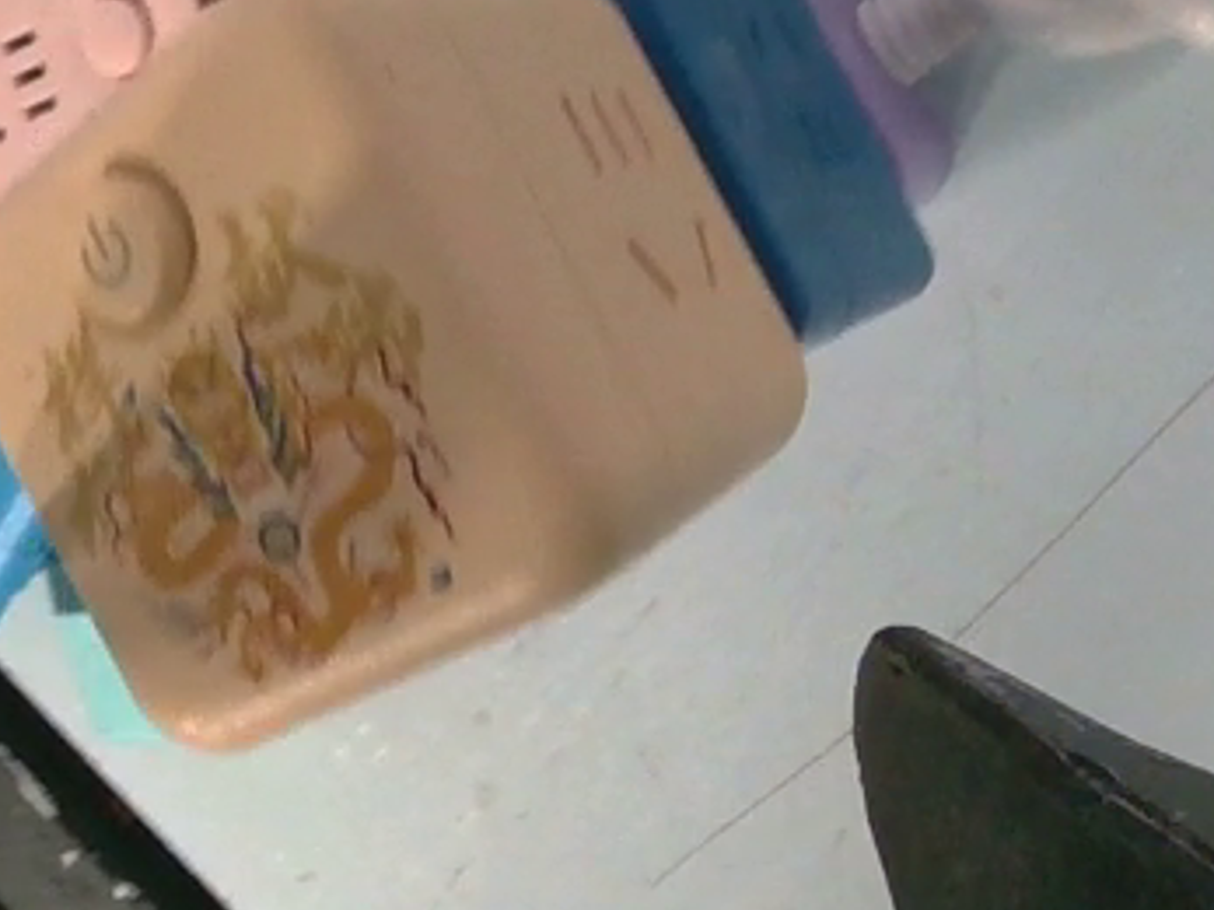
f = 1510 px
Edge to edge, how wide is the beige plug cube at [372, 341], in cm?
It measures about 7.3 cm.
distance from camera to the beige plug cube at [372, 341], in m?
It's 0.118 m away.
